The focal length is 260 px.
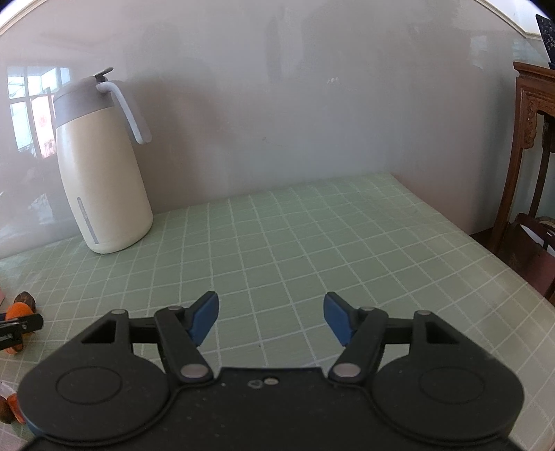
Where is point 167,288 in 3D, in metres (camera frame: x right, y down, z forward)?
(-0.118, 0.058, 0.273)

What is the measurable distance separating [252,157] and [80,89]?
31.7 cm

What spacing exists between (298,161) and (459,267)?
13.19 inches

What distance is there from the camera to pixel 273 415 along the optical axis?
4.3 centimetres

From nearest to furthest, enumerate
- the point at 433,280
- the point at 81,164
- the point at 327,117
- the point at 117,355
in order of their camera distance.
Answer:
the point at 117,355 < the point at 433,280 < the point at 81,164 < the point at 327,117

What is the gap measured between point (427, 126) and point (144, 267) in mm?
628

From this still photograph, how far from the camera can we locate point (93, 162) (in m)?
0.28

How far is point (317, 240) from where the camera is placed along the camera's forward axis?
32.1cm

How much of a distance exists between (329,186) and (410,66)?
0.34 m

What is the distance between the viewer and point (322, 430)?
1.53 inches

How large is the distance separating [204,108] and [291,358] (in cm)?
39.7

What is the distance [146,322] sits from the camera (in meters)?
0.08

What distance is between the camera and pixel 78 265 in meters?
0.33

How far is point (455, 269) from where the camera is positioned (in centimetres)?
24.1

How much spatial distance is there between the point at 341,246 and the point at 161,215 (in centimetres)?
31.1

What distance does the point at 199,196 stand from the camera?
0.47m

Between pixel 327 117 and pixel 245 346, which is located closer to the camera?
pixel 245 346

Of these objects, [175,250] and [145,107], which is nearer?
[175,250]

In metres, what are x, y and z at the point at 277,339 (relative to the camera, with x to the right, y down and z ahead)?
(0.004, 0.086, 0.206)

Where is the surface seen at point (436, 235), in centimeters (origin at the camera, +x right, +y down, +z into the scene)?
(22.3, -0.1, 30.2)

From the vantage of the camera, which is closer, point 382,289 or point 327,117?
point 382,289

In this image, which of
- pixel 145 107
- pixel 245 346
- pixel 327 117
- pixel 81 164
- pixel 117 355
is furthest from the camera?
pixel 327 117

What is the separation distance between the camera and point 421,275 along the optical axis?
0.24 metres
